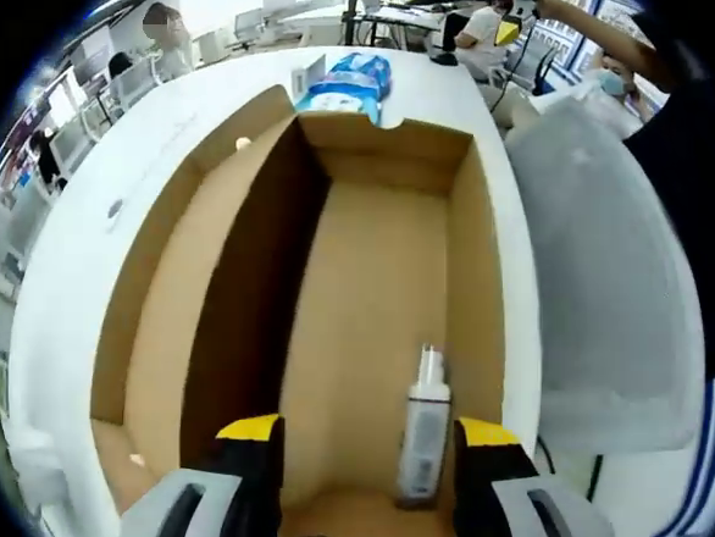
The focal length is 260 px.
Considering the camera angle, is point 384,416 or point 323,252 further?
point 323,252

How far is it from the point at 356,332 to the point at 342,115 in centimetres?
18.2

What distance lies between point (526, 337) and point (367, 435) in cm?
16.9

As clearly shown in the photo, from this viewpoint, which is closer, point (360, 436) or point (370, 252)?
point (360, 436)

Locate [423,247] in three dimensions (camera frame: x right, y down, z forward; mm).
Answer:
(62, -21, 236)

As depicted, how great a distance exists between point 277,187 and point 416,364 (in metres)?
0.17

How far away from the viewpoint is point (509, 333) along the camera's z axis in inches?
7.92

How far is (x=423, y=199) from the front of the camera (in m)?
0.26

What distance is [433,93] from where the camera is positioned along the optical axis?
1.328 feet

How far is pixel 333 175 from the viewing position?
0.854 feet

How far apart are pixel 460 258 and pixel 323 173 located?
162 mm

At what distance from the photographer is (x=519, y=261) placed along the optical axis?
0.24 meters

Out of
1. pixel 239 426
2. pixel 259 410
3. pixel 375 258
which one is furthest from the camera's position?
pixel 375 258

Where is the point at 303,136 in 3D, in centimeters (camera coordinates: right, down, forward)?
(-5.0, -12.2, 21.0)

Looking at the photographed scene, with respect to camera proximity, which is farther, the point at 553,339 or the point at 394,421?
the point at 553,339

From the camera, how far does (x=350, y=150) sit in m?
0.23

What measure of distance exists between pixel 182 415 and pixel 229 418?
0.142 ft

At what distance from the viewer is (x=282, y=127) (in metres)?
0.19

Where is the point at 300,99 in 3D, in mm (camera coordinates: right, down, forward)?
(-84, -248, 311)

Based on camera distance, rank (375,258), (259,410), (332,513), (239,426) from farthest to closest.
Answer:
(375,258) > (259,410) > (332,513) > (239,426)

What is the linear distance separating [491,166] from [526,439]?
0.33m

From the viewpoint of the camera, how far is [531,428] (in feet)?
0.52

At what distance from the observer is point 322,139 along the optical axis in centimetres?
21.6
